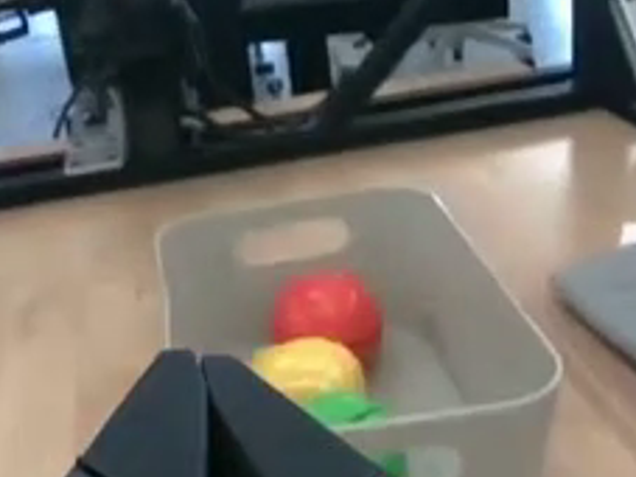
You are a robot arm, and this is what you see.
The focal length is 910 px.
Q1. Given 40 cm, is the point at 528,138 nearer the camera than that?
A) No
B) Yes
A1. A

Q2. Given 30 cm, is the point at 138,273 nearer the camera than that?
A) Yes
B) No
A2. B

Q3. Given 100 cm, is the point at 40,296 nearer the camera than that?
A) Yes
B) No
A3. A

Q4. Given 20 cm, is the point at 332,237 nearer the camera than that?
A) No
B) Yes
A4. A

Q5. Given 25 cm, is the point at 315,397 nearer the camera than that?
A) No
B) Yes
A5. A

